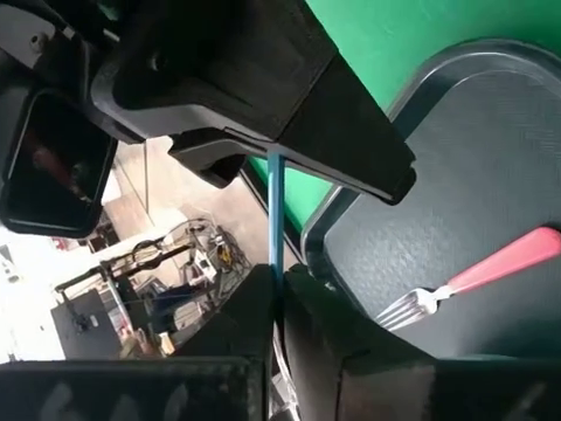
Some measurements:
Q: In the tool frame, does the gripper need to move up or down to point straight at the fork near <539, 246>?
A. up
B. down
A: B. down
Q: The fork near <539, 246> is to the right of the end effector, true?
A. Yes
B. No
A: A. Yes
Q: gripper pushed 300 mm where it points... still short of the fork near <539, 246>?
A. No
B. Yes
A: A. No
